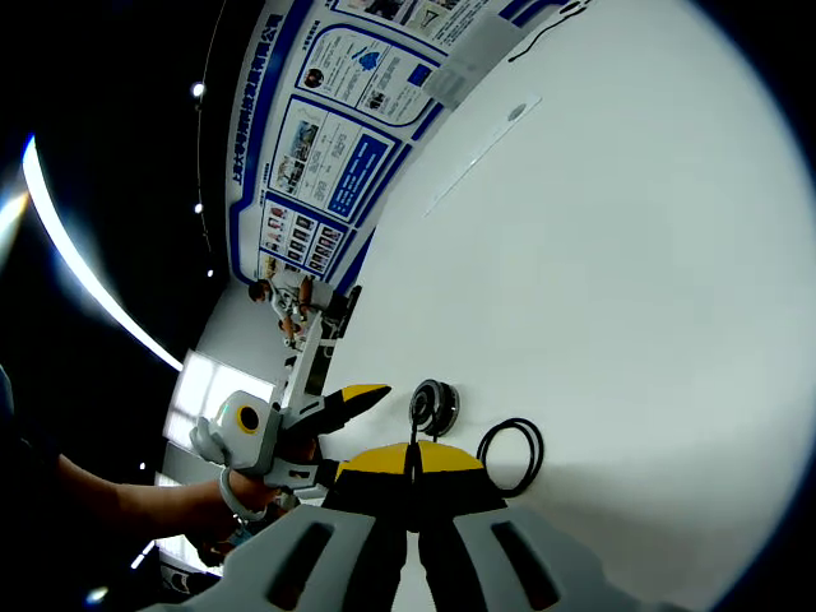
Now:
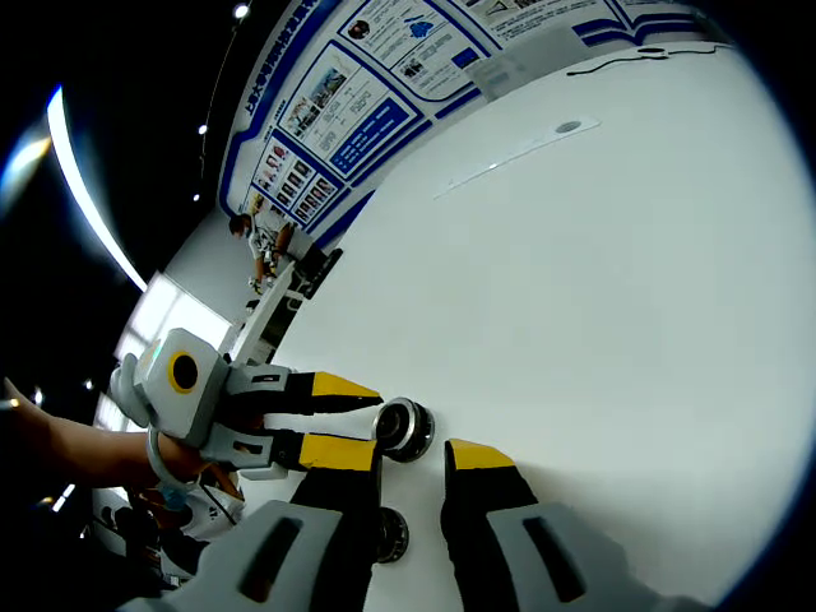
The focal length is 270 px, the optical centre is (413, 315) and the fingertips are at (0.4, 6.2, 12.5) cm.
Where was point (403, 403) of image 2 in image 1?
[429, 384]
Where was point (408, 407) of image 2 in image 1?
[433, 386]
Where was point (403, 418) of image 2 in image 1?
[429, 396]
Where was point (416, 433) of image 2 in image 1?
[442, 406]
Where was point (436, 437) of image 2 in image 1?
[462, 410]
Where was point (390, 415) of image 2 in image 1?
[420, 396]
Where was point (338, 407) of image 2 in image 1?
[363, 406]
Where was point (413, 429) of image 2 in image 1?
[438, 403]
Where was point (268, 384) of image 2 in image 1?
[311, 409]
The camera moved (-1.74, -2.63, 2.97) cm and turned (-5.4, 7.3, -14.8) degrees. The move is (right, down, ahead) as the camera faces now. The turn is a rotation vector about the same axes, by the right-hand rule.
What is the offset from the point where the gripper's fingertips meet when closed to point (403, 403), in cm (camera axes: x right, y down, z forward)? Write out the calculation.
Same point in image 1: (429, 384)
Lens distortion: small
Corrected for the turn = (429, 384) rotated by (5.4, -7.3, 14.8) degrees = (380, 355)
Disparity in y = 355 − 403 = -48 px
Pixels from centre = 355 − 315 = 40 px
Depth = (focal length × move down − pixels from centre × move ahead) ÷ disparity = (270 × (-2.63) − 40 × 2.97) ÷ (-48) = (-710.1 − 118.8) ÷ (-48) = -828.9 ÷ (-48) = 17.3 cm
Right of the camera ≈ -0.6 cm
Down from the camera ≈ 5.9 cm
Offset = (right, down, depth) − fingertips = (-0.6, 5.9, 17.3) − (0.4, 6.2, 12.5) = (-1.0, -0.3, 4.8) cm
Between the fingers? no
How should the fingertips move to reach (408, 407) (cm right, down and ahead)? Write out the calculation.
Same point in image 1: (433, 386)
Lens distortion: small
Corrected for the turn = (433, 386) rotated by (5.4, -7.3, 14.8) degrees = (384, 358)
Disparity in y = 358 − 407 = -49 px
Pixels from centre = 358 − 315 = 43 px
Depth = (focal length × move down − pixels from centre × move ahead) ÷ disparity = (270 × (-2.63) − 43 × 2.97) ÷ (-49) = (-710.1 − 127.71) ÷ (-49) = -837.81 ÷ (-49) = 17.1 cm
Right of the camera ≈ -0.3 cm
Down from the camera ≈ 6.1 cm
Offset = (right, down, depth) − fingertips = (-0.3, 6.1, 17.1) − (0.4, 6.2, 12.5) = (-0.7, -0.1, 4.6) cm
Between the fingers? no
